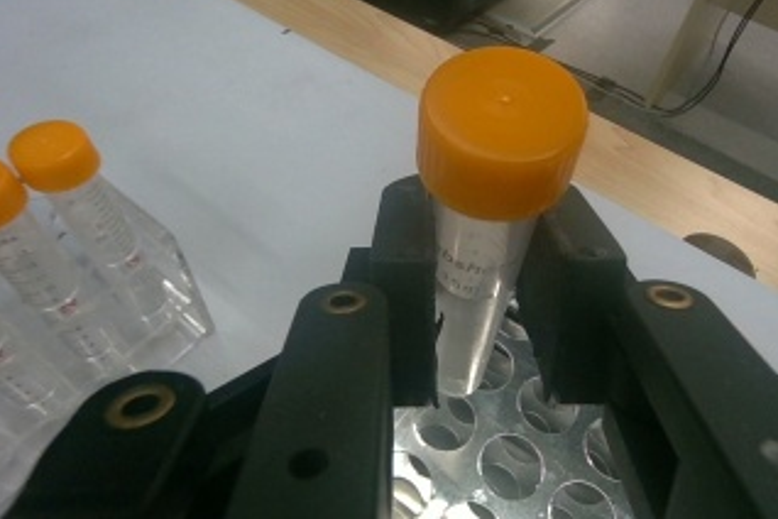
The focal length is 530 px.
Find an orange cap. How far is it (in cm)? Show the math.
Location: (55, 157)
Endpoints: (34, 125), (75, 186)
Apparent size = √((75 − 34)² + (186 − 125)²) = 73 px
Actual size ≈ 2.2 cm
Distance = focal length × actual size ÷ apparent size = 530 × 2.2 ÷ 73 = 16.0 cm
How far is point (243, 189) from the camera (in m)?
0.309
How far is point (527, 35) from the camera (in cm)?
174.5
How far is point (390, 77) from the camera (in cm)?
42.5
